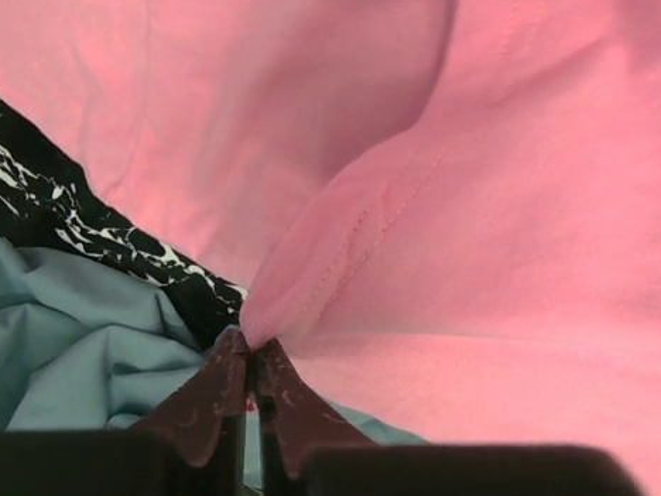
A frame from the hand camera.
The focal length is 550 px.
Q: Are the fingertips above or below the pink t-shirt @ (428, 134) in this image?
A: below
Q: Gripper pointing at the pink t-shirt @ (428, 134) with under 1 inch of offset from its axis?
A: no
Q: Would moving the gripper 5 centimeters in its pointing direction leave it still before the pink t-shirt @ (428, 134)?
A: yes
